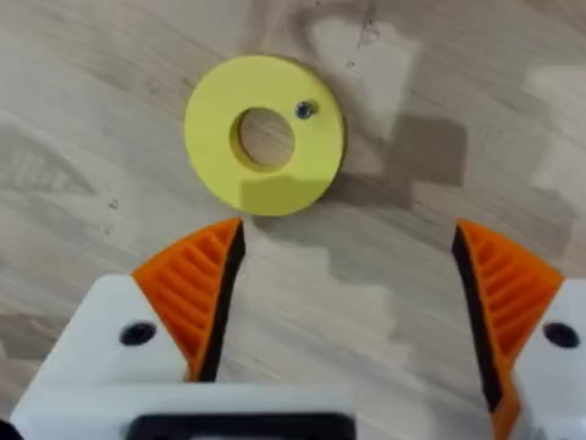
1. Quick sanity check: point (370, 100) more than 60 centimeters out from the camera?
nope
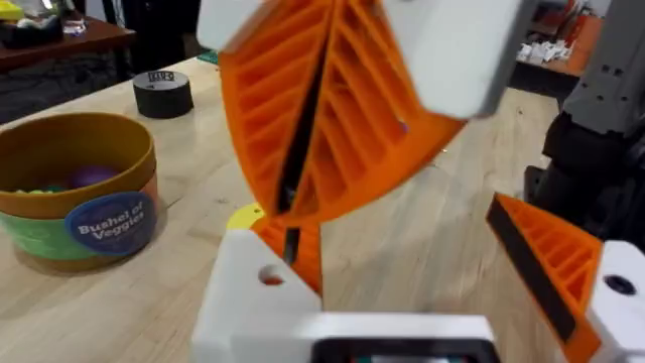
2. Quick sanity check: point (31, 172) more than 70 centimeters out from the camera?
nope
